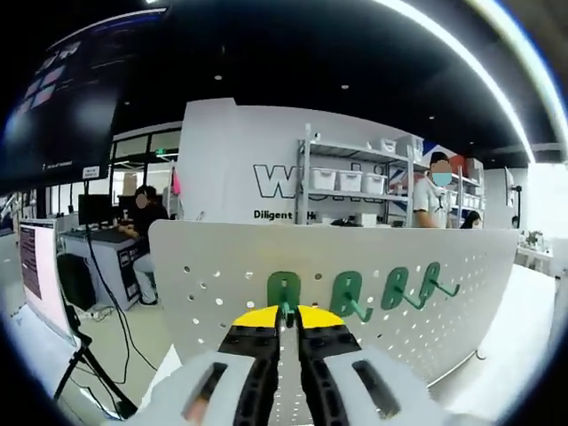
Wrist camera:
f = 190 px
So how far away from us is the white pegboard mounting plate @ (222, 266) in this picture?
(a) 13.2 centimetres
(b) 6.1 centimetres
a
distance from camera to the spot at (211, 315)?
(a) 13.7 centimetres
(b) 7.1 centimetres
a
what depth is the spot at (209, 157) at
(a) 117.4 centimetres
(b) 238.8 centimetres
b
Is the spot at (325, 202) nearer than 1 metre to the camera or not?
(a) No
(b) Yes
a
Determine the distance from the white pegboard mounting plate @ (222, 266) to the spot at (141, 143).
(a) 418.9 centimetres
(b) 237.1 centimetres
a
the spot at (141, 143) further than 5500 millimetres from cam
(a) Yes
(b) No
b
